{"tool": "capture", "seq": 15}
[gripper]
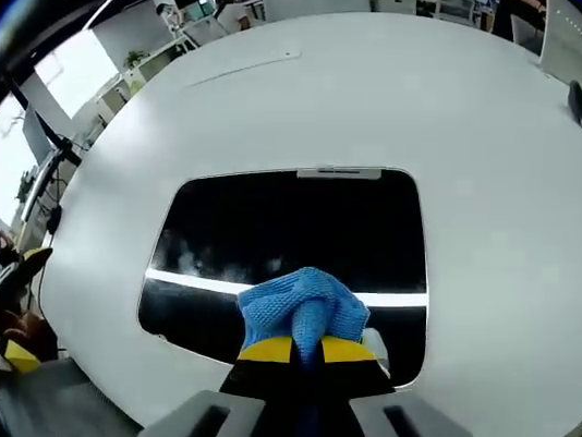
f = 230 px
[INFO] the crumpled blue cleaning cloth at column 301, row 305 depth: 4 inches
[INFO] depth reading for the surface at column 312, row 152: 8 inches
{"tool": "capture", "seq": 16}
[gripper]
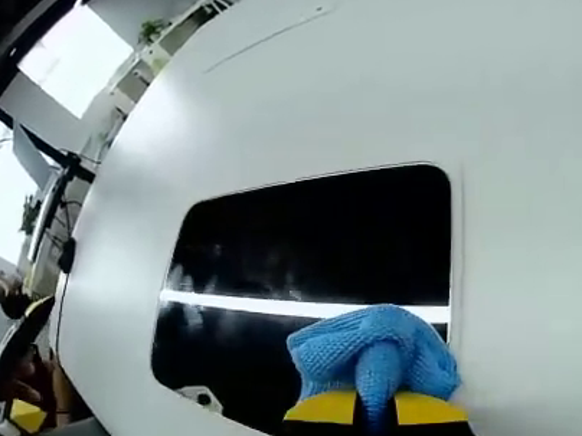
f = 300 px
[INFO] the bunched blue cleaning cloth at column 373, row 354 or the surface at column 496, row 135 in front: the bunched blue cleaning cloth at column 373, row 354
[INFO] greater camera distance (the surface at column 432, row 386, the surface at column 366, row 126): the surface at column 366, row 126
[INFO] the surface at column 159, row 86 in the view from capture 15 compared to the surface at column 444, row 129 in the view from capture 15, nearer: the surface at column 444, row 129 in the view from capture 15
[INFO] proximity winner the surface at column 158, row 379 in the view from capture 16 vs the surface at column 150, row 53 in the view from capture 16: the surface at column 158, row 379 in the view from capture 16
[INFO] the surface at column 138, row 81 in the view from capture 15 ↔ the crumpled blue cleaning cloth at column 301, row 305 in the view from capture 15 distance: 165 inches
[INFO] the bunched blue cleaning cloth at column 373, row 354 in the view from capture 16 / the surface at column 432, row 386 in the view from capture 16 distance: 1 inch
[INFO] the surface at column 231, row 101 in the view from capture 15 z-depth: 13 inches
